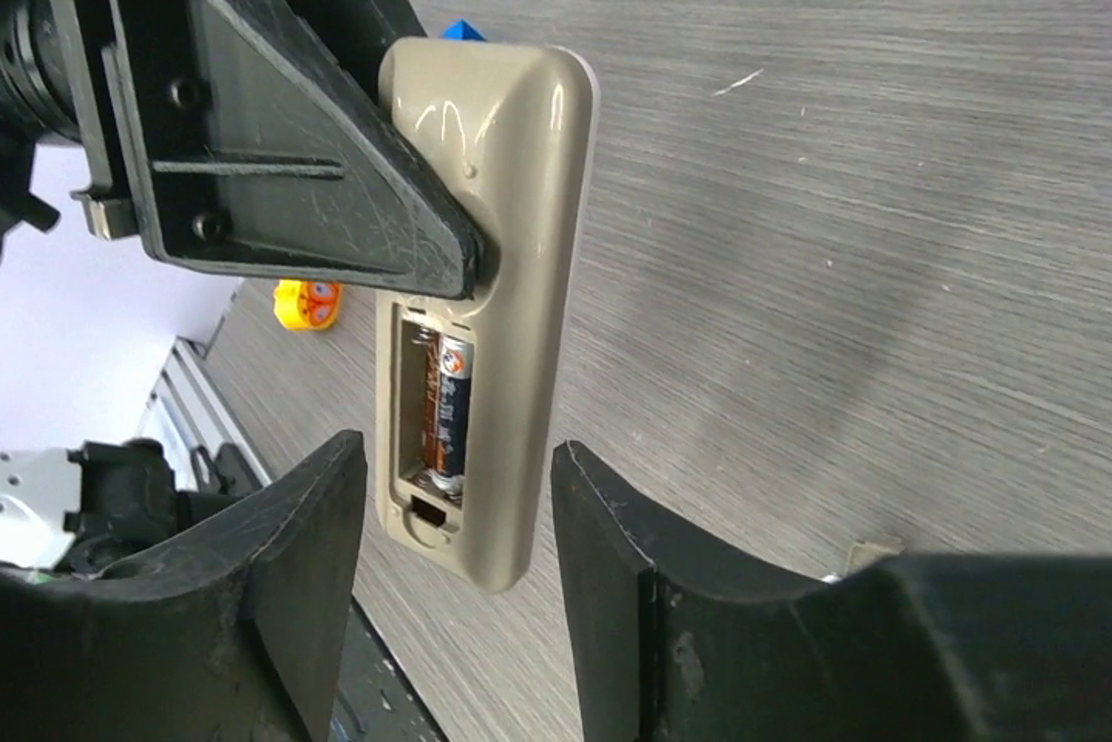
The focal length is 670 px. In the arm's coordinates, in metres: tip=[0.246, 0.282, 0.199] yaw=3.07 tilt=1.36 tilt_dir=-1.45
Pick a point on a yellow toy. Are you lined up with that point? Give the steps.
Yellow toy: at (305, 297)
Spot straight below the gripper: (475, 454)
Error right in the image ≈ -0.305 m
Error up in the image ≈ 0.215 m
Image right, in the arm's axes = (cos(yaw), sin(yaw)) = (cos(3.07), sin(3.07)) = (-0.997, 0.072)
Image up, in the arm's axes = (-sin(yaw), cos(yaw)) = (-0.072, -0.997)
Move = error right * image right + error up * image up = -0.305 * (-0.997, 0.072) + 0.215 * (-0.072, -0.997) = (0.289, -0.236) m
Goal = tip + move = (0.246, 0.282) + (0.289, -0.236) = (0.535, 0.046) m
Distance to move = sqrt(0.289^2 + (-0.236)^2) = 0.373 m
Lined up (within 0.02 m)? 0.373 >= 0.02, so no
